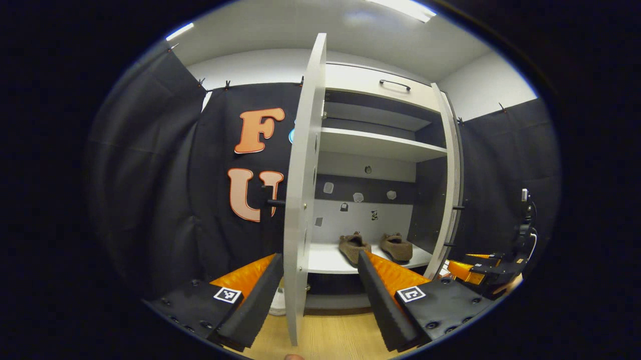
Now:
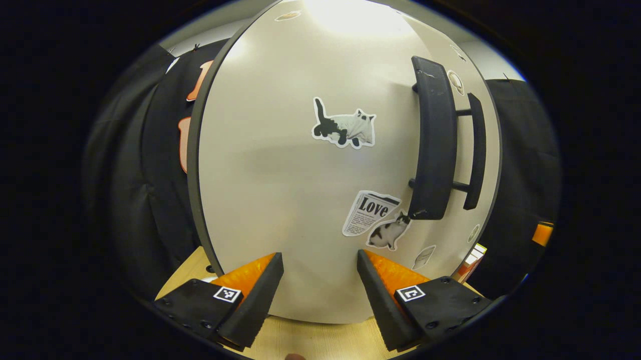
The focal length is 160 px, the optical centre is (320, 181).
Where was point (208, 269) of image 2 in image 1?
hidden
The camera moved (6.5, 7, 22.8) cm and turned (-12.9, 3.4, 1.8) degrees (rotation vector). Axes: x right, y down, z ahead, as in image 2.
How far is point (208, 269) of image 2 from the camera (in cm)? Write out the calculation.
Same point in image 1: hidden, so can't triangulate
Depth by eye ≈ 42.8 cm
